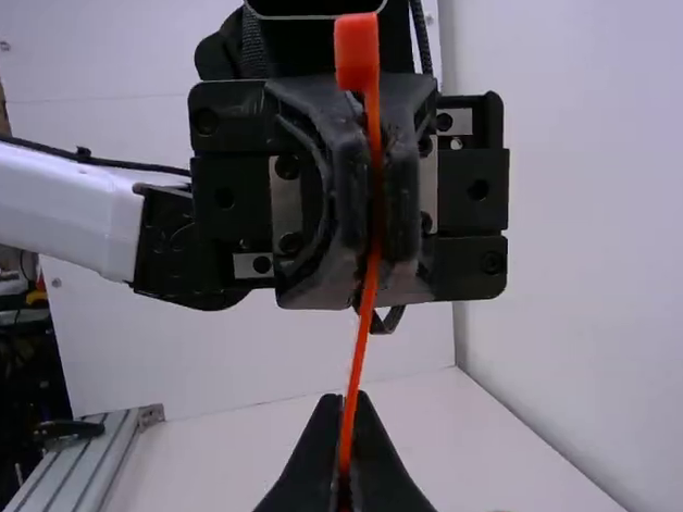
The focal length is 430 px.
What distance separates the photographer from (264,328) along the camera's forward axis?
84.7cm

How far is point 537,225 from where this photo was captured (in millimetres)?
674

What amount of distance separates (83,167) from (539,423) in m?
0.757

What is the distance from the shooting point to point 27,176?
22.3 centimetres

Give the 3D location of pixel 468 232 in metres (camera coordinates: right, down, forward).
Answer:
(0.041, -0.008, 0.136)

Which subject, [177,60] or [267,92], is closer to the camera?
[267,92]

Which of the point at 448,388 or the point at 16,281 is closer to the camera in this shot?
the point at 448,388

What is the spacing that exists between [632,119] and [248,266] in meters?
0.531

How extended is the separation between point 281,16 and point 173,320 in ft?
2.532

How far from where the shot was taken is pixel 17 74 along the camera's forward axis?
698mm

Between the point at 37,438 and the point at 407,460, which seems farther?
the point at 37,438

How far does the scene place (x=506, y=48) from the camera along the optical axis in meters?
0.702

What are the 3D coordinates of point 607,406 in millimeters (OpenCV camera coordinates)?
(360, 203, 567)

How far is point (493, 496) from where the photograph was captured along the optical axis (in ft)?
1.854

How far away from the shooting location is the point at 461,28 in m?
0.825

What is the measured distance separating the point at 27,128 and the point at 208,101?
782 millimetres

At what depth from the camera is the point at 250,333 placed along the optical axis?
0.842 metres
